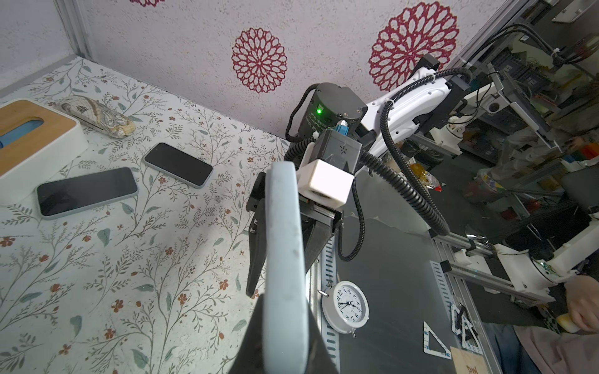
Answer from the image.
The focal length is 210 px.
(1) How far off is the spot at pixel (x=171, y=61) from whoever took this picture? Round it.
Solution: 67cm
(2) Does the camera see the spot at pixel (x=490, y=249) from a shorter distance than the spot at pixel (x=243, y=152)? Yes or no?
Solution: no
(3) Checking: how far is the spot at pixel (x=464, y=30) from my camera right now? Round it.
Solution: 52cm
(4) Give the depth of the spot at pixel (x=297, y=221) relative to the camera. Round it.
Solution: 7cm
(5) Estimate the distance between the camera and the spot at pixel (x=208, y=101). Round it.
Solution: 75cm
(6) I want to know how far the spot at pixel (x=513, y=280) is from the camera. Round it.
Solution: 75cm
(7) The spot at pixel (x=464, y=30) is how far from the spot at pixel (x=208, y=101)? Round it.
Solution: 76cm
